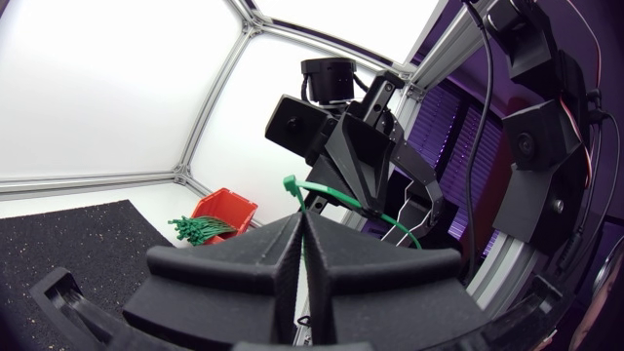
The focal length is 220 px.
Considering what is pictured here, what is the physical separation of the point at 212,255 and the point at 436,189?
47.6 cm

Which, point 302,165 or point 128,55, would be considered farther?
point 302,165

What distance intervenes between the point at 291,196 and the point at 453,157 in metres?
2.34

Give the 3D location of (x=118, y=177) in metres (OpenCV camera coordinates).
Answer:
(-0.599, 0.061, 0.532)

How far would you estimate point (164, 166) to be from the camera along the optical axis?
31.13 inches

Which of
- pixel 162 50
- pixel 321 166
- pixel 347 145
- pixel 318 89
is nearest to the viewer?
pixel 347 145

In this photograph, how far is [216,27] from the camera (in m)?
0.69

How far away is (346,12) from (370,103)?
1.765ft

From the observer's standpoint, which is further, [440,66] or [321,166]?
[440,66]

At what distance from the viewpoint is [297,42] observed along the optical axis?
82.2cm

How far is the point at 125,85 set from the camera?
0.46m

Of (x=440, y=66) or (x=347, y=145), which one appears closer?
(x=347, y=145)

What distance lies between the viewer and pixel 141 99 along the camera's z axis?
551 millimetres

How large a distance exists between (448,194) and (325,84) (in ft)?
8.84

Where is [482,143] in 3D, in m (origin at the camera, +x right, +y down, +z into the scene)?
(2.278, -0.194, 2.129)

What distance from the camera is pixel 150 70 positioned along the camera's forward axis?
1.736ft

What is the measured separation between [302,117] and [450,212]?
1.97m

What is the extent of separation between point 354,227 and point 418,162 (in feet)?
1.39

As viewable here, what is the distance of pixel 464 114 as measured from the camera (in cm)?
212.7

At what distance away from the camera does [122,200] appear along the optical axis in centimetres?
48.3

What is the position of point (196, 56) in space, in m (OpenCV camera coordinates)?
(-0.392, -0.379, 0.684)

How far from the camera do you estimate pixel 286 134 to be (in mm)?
199

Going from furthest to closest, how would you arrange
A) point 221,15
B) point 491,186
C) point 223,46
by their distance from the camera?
point 491,186, point 223,46, point 221,15
